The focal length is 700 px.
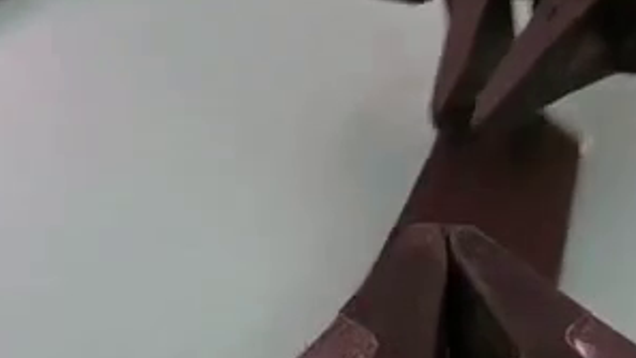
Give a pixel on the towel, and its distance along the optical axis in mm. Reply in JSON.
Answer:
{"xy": [510, 185], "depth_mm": 250}

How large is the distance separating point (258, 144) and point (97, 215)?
67 millimetres

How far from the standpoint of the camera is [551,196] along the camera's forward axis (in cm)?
25.0

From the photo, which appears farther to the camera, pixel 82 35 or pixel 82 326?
pixel 82 35

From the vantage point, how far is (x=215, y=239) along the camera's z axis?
0.237 meters

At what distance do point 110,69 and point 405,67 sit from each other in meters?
0.139

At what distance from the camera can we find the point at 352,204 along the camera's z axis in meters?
0.251

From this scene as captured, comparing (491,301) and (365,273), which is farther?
(365,273)

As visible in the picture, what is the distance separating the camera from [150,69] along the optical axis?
0.329m

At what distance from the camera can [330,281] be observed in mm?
221

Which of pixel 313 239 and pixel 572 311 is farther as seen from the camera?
pixel 313 239

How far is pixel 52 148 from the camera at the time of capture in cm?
27.9

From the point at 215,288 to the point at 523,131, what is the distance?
142 millimetres

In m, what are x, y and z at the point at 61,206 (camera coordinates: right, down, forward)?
(-0.089, 0.009, 0.250)

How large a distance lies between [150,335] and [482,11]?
5.66 inches

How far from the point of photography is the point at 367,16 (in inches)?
15.05

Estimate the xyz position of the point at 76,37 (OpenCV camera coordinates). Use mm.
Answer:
(-120, -71, 353)

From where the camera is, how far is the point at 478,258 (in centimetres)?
9.1
